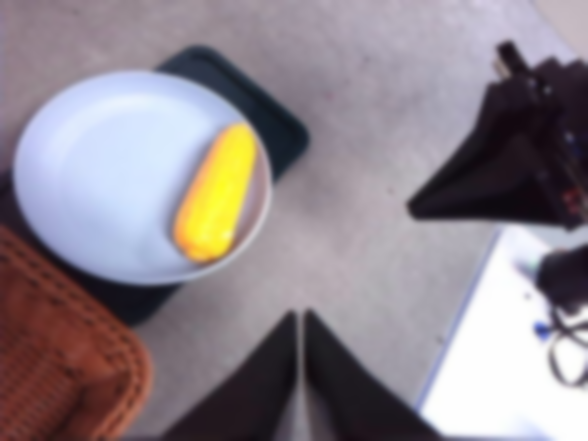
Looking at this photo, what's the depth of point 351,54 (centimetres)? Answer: about 54.1 centimetres
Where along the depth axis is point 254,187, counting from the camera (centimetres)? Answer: about 39.3 centimetres
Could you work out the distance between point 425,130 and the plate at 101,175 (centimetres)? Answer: about 37.7 centimetres
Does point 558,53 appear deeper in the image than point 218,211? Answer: yep
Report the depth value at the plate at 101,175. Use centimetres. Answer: about 36.8 centimetres
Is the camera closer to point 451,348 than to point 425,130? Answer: yep
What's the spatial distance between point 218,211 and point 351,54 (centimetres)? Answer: about 31.3 centimetres
